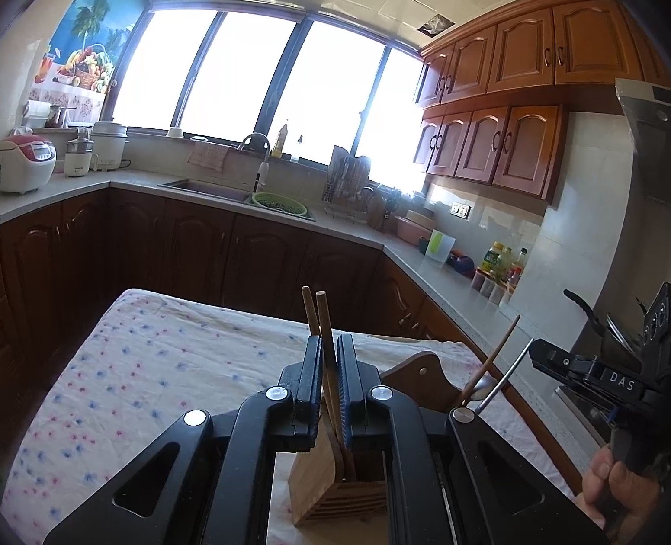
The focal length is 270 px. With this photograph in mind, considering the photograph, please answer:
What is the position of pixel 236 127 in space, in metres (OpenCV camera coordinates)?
(-0.680, -1.014, 1.579)

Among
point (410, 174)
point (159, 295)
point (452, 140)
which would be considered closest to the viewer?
point (159, 295)

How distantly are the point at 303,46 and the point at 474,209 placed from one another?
1.652 meters

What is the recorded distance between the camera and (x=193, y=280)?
1.179m

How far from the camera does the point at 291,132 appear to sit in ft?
5.240

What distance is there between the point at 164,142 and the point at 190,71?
0.610 meters

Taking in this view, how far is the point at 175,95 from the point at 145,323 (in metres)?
1.901

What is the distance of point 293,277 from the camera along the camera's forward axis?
4.192 feet

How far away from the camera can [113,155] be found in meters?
1.063

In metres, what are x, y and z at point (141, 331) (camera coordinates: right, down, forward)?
(-0.295, 0.089, 0.322)

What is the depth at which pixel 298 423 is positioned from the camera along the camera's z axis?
0.222 feet

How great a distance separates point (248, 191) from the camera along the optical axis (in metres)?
1.509

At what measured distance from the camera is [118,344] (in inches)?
10.86

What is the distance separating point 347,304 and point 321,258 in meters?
0.290

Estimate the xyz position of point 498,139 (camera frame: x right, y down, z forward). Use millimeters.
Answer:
(739, -601, 932)

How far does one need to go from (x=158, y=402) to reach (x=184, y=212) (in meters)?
1.036

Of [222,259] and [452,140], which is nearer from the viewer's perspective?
[222,259]

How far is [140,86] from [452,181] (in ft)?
7.897

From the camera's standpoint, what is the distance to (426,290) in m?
0.888

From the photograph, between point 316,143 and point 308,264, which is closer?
point 308,264

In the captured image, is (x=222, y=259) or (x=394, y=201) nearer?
(x=222, y=259)

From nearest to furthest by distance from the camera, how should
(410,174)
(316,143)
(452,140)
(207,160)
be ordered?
(452,140) < (207,160) < (316,143) < (410,174)

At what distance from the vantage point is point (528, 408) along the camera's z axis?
1.316ft
